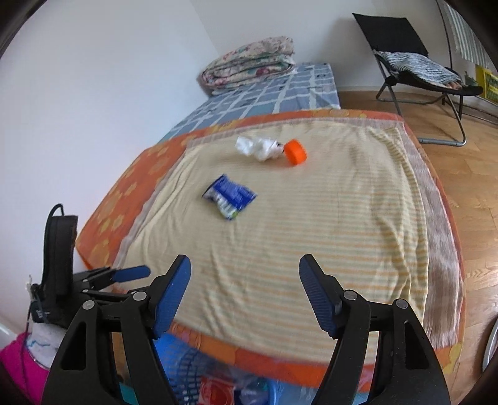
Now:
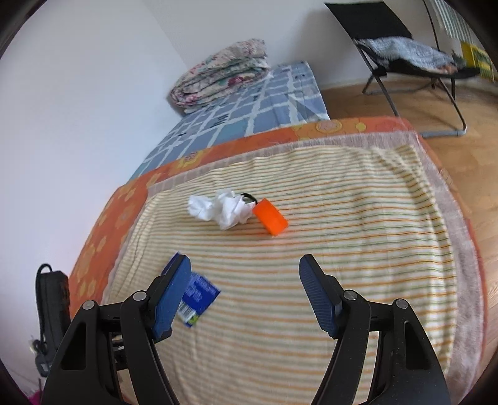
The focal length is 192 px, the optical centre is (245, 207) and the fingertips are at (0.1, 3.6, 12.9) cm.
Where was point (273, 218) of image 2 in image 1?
[298, 149]
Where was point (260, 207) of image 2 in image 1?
[290, 142]
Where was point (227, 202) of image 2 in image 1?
[266, 142]
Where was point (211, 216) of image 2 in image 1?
[251, 152]
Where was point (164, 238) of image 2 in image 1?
[207, 170]
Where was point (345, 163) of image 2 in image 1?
[347, 132]
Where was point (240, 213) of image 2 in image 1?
[274, 150]
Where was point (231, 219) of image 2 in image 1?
[268, 152]
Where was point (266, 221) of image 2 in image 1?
[294, 151]
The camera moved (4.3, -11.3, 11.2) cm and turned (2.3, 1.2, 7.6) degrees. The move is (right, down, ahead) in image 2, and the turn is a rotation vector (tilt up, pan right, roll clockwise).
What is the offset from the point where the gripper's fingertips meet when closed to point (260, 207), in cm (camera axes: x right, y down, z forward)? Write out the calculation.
In image 1: (290, 142)
Lens distortion: too large to triangulate
Depth by eye ~ 22.0 cm
Right of the camera = (x - centre x) * depth / focal length = (260 - 245) * 22.0 / 192 = 1.7 cm
Down from the camera = (y - centre y) * depth / focal length = (207 - 207) * 22.0 / 192 = 0.0 cm
Offset = (right, down, depth) - fingertips = (1.7, 0.0, 22.0) - (0.1, 3.6, 12.9) = (1.6, -3.6, 9.1) cm
Would closing now pinch that exact spot? no
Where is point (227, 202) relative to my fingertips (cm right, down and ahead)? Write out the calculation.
In image 1: (266, 142)
Lens distortion: too large to triangulate
Depth by eye ~ 25.8 cm
Right of the camera = (x - centre x) * depth / focal length = (227 - 245) * 25.8 / 192 = -2.4 cm
Down from the camera = (y - centre y) * depth / focal length = (202 - 207) * 25.8 / 192 = -0.7 cm
Offset = (right, down, depth) - fingertips = (-2.4, -0.7, 25.8) - (0.1, 3.6, 12.9) = (-2.5, -4.3, 12.9) cm
Would closing now pinch that exact spot? no
